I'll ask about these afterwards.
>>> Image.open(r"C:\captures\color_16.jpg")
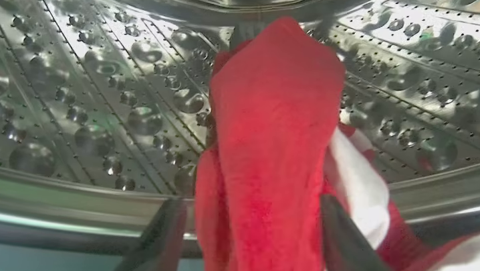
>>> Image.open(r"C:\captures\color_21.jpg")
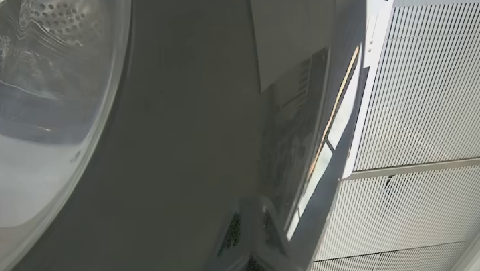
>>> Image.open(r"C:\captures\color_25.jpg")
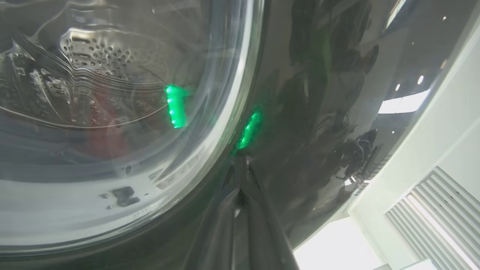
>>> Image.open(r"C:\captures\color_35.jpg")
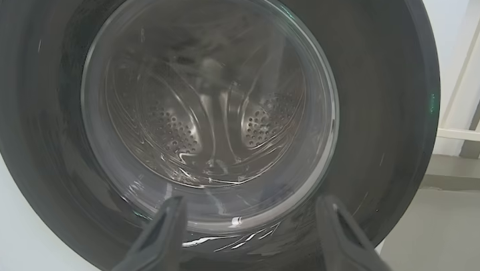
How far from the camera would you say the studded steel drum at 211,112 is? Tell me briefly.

Approximately 448mm.

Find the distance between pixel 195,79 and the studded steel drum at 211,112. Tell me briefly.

Looks like 49mm.

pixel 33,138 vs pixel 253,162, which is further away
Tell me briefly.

Pixel 253,162 is the farther one.

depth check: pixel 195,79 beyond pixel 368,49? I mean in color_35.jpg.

Yes.

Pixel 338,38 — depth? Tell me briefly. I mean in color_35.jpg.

Approximately 360mm.

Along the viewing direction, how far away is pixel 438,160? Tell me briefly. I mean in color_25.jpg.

1510mm.

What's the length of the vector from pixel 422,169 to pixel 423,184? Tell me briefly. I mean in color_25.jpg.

Roughly 152mm.

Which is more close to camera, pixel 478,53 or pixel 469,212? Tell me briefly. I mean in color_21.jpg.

It looks like pixel 478,53 is nearer.

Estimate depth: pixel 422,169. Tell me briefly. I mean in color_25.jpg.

The camera is 1618mm from pixel 422,169.

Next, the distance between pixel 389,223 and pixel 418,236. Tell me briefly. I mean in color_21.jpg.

Somewhere around 300mm.

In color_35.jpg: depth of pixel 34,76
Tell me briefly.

Looks like 352mm.

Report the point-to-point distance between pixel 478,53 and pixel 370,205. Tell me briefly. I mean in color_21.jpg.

Best guess: 1027mm.

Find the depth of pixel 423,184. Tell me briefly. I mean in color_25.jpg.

Estimated at 1640mm.

